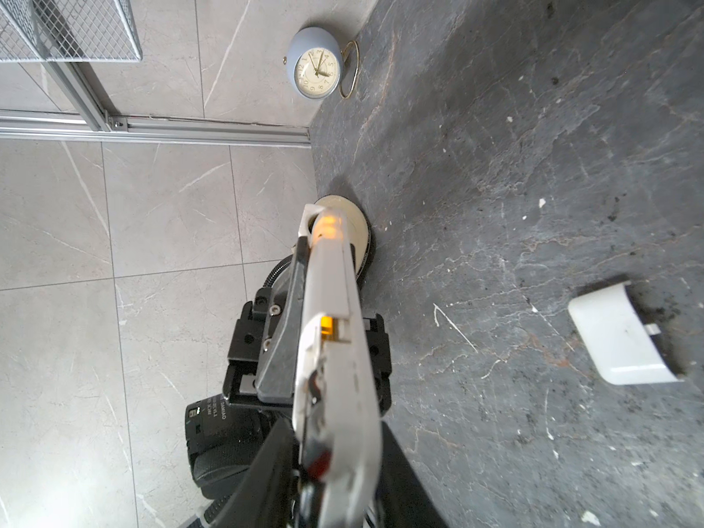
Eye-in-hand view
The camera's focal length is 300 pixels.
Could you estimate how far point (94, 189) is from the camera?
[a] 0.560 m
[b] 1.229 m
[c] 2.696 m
a
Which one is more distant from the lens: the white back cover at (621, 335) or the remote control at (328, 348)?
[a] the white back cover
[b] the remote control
a
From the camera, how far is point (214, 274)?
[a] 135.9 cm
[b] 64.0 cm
b
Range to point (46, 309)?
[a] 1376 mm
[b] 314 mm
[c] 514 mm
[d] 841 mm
c
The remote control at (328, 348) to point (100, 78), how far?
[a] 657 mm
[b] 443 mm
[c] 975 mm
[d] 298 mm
a
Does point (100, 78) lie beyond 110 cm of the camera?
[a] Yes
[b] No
b
